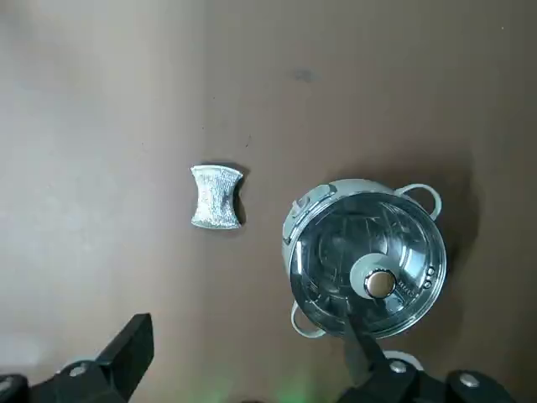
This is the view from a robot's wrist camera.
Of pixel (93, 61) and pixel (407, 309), pixel (407, 309) is higher.
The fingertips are 461 mm off the table.
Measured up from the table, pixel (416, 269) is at 117 mm.
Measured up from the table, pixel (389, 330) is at 132 mm.
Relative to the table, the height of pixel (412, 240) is 105 mm.
